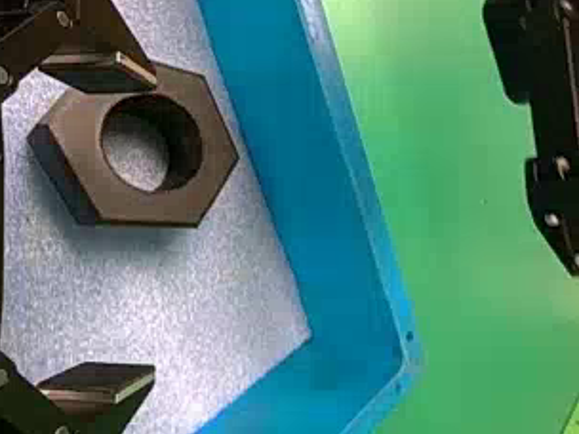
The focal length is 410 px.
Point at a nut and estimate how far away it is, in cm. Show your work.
Position in the image: (176, 107)
Endpoints: (54, 183), (225, 129)
Size in the image = √((225 − 54)² + (183 − 129)²) = 179 px
Real size ≈ 9.6 cm
Depth = focal length × real size ÷ size in the image = 410 × 9.6 ÷ 179 = 22.0 cm
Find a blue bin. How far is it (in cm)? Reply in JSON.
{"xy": [311, 410], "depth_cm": 26.8}
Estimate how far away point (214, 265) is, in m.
0.286
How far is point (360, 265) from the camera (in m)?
0.278
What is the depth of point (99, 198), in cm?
20.9
